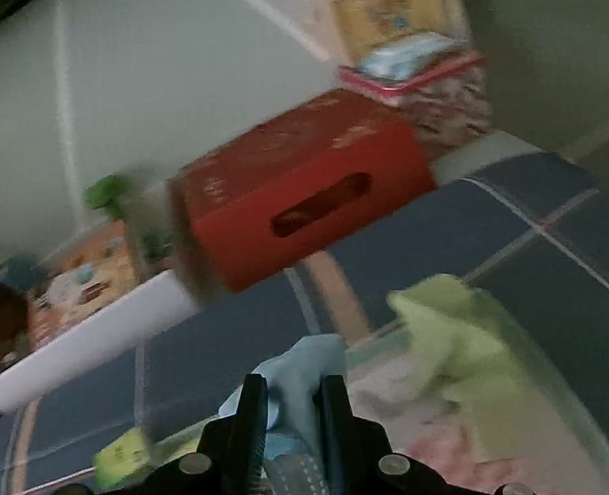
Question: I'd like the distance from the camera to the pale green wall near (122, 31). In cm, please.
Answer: 57.5 cm.

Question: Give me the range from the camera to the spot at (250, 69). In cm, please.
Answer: 68.4 cm.

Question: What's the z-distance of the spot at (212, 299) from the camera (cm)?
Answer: 56.4 cm.

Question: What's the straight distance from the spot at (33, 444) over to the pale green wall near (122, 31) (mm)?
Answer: 648 mm.

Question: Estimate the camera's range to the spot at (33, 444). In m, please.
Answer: 0.384 m.

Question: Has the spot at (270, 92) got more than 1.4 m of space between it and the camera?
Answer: No.

